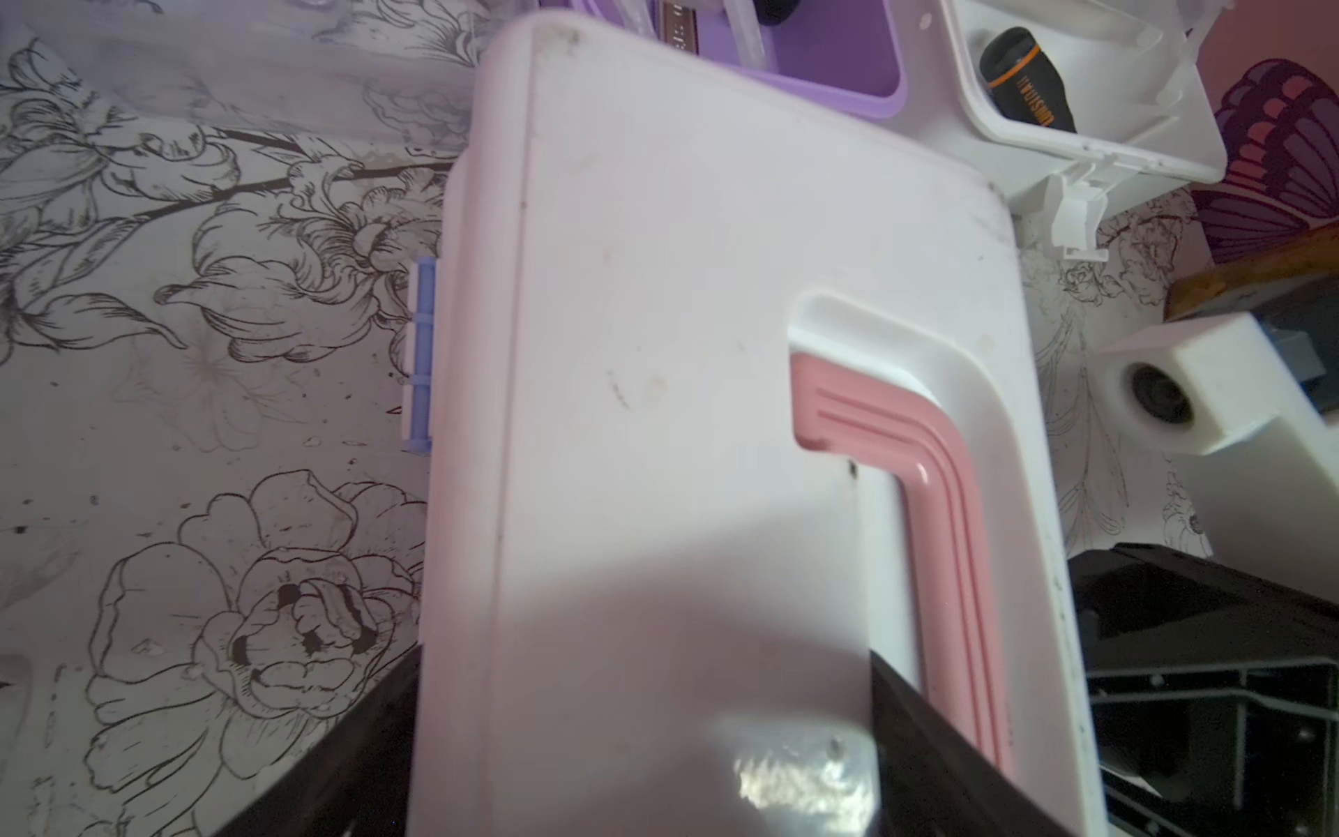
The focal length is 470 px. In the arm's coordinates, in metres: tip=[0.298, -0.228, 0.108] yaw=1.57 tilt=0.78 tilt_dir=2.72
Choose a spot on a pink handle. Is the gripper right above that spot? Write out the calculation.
Pink handle: pixel (933, 508)
Spot straight below the gripper: (649, 676)
Offset right in the image ≈ 0.052 m
Offset up in the image ≈ 0.031 m
Image right, in the arm's axes = (cos(yaw), sin(yaw)) = (cos(1.57), sin(1.57)) = (0.001, 1.000)
Image up, in the arm's axes = (-sin(yaw), cos(yaw)) = (-1.000, 0.001)
Move = offset right × image right + offset up × image up = 0.052 × (0.001, 1.000) + 0.031 × (-1.000, 0.001) = (-0.031, 0.052) m
Goal = tip + move = (0.298, -0.228) + (-0.031, 0.052) = (0.267, -0.176) m
Distance to move = √((-0.031)² + 0.052²) = 0.061 m
Lined up (within 0.02 m)? 0.061 ≥ 0.02, so no
